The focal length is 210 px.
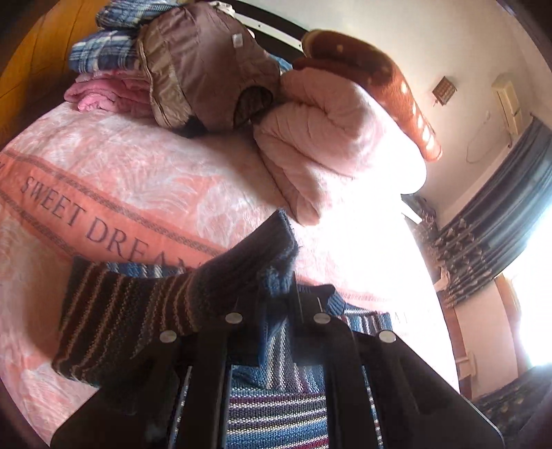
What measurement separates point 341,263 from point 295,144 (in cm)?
32.4

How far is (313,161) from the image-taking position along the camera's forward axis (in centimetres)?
49.8

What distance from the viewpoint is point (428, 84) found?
1.173 m

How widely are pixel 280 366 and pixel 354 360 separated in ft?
0.834

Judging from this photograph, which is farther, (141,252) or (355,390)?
(141,252)

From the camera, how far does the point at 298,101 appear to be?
517 millimetres

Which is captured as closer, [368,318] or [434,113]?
[368,318]

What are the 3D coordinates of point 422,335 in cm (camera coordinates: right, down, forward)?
(48.5, 36.3, 51.5)

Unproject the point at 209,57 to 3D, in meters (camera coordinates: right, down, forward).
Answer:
(-0.171, -0.424, 0.383)

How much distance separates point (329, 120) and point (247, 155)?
278 millimetres

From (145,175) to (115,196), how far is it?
8.3 centimetres

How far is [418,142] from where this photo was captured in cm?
51.5

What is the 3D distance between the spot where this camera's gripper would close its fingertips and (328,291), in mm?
298

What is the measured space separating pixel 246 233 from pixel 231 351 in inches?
13.72

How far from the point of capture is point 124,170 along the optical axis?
32.9 centimetres

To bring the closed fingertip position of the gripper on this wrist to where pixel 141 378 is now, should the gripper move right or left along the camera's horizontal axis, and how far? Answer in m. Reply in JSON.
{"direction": "left", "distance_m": 0.042}

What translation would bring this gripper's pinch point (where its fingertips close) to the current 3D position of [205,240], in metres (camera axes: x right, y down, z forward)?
(-0.124, -0.012, 0.218)

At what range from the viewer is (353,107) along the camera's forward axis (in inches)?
13.55

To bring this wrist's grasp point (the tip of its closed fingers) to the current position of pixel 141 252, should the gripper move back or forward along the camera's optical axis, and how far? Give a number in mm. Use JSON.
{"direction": "forward", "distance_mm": 139}

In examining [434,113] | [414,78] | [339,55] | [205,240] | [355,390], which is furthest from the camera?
[434,113]

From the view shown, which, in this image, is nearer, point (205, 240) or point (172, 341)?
point (172, 341)

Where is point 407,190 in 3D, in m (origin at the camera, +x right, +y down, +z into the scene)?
(0.506, -0.142, 0.706)

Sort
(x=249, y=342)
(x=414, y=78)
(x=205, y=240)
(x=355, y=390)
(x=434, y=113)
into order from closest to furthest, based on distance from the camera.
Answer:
(x=355, y=390), (x=249, y=342), (x=205, y=240), (x=414, y=78), (x=434, y=113)

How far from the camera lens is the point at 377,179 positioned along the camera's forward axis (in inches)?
19.93

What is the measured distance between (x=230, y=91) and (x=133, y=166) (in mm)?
318

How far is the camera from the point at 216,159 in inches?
19.91

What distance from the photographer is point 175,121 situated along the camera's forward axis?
17.29 inches
